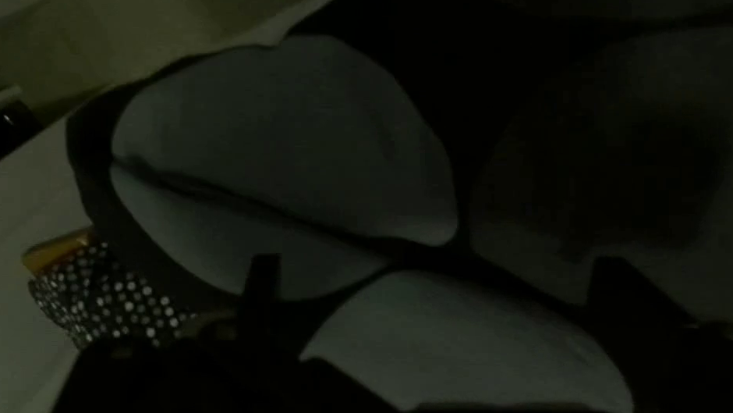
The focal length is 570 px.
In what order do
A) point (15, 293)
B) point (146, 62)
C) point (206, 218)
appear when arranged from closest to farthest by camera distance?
point (206, 218)
point (15, 293)
point (146, 62)

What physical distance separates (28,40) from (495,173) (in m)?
1.42

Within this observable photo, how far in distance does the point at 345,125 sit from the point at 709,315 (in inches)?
5.55

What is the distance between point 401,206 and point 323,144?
1.40 inches

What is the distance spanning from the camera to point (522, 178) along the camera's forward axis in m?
0.21

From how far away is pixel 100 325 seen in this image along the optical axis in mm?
297

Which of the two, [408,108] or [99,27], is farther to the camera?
[99,27]

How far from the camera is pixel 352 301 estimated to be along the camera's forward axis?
0.18 meters

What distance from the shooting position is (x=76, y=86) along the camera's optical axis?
132.9 centimetres

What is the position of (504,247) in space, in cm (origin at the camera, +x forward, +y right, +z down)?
(21.6, 5.1, 1.5)

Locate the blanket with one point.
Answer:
[280, 132]

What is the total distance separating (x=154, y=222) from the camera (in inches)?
6.67

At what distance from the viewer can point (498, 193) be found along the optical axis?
21.2cm

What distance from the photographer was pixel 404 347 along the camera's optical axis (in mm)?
183

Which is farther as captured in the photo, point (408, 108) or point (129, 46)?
point (129, 46)

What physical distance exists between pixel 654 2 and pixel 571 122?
4.2 centimetres

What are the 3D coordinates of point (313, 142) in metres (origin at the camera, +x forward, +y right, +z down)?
(0.193, -0.018, -0.022)

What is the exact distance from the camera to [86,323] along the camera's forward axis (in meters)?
0.30
